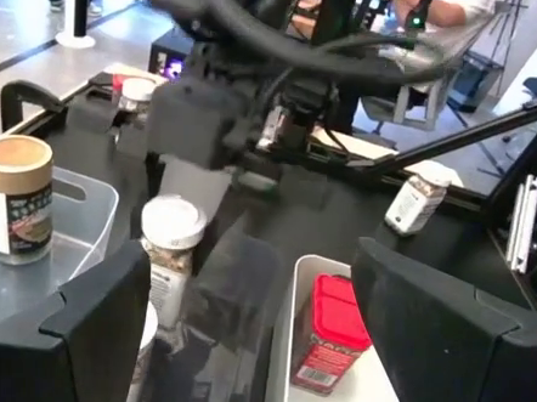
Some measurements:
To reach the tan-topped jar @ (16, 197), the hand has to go left.
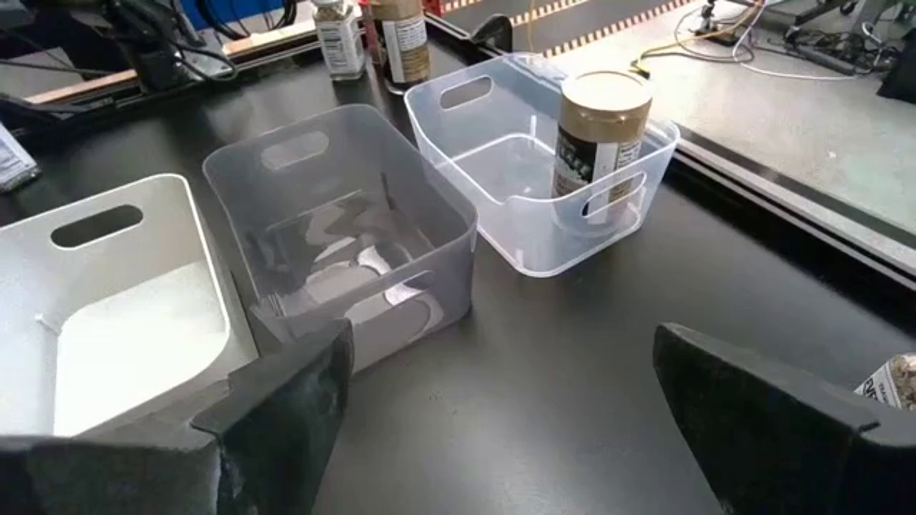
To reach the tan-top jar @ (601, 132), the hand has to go right.
